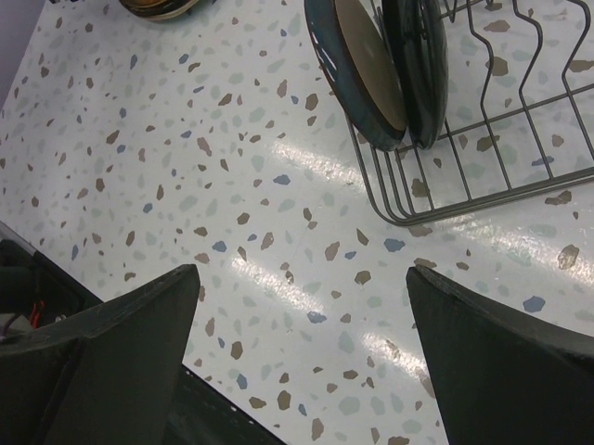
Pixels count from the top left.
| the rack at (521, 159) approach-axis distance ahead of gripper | 16 cm |
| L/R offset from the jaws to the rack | 18 cm to the right |
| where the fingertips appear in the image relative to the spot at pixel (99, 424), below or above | above |
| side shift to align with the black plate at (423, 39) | 7 cm to the right |
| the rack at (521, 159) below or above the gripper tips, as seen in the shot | above |
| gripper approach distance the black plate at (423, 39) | 15 cm |
